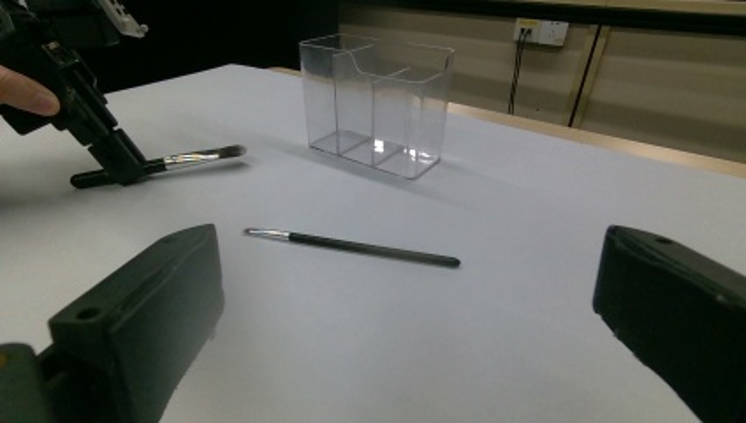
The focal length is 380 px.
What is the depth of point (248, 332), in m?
0.201
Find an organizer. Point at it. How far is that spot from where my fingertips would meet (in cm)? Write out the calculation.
Where the fingertips would meet: at (402, 233), depth ≈ 11.2 cm
Organizer: at (377, 81), depth ≈ 30.4 cm
Ahead = object depth − fingertip depth = 30.4 − 11.2 = 19.2 cm
Right of the fingertips ≈ -0.5 cm
Down from the fingertips ≈ -10.9 cm
Total distance = √(ahead² + right² + down²) = √(19.2² + (-0.5)² + (-10.9)²) = 22.1 cm
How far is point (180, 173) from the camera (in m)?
0.343
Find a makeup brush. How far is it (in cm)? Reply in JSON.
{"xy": [88, 180], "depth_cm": 31.9}
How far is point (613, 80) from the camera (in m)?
1.279
